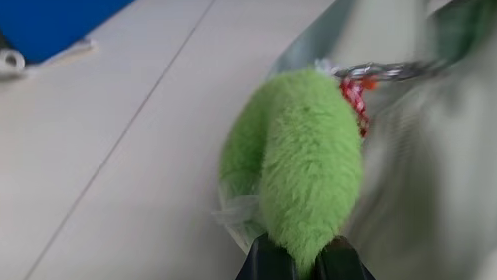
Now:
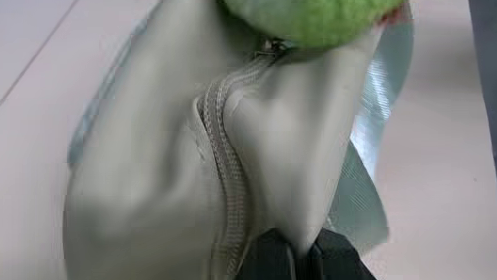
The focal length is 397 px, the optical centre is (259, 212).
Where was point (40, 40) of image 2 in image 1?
[162, 64]
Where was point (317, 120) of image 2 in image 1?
out of view
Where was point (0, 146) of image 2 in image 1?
[133, 155]
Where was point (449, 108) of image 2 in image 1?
out of view
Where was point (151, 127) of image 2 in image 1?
hidden
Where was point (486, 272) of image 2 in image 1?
out of view
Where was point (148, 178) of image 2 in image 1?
hidden
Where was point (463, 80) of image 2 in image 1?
out of view
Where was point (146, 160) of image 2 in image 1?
hidden
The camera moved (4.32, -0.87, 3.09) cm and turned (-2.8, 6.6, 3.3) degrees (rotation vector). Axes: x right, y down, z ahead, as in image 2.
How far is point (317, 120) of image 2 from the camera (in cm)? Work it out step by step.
In image 1: out of view, so can't triangulate
Depth by eye ≈ 9.5 cm
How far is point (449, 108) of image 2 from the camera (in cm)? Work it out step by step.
In image 1: out of view, so can't triangulate
Depth by eye ≈ 31.1 cm
